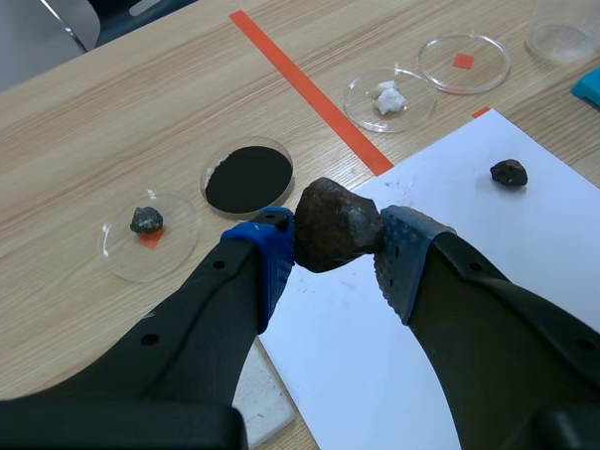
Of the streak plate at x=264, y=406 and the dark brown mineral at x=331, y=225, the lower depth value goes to the dark brown mineral.
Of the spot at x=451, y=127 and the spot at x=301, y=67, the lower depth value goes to the spot at x=451, y=127.
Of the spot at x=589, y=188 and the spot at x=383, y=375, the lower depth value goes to the spot at x=383, y=375.
